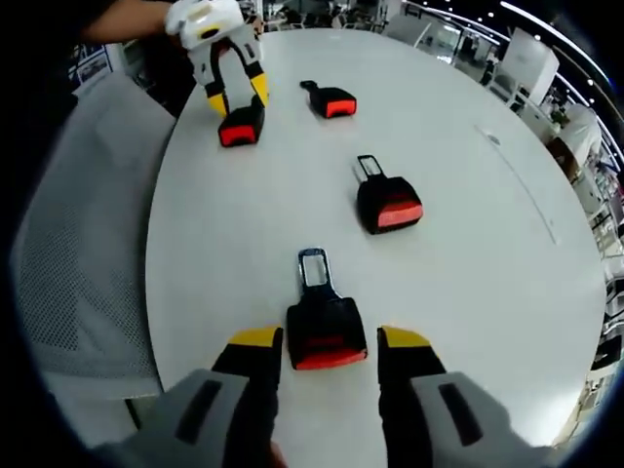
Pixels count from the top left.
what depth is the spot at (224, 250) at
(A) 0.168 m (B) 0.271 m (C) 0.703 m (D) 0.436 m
(A) 0.168 m
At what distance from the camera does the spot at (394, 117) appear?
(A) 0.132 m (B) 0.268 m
(B) 0.268 m
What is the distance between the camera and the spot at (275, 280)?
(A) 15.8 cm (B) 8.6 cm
(A) 15.8 cm
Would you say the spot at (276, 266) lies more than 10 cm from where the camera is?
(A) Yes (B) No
(A) Yes
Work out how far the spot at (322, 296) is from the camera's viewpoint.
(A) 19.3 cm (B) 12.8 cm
(B) 12.8 cm
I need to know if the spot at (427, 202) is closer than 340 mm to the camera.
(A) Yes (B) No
(A) Yes
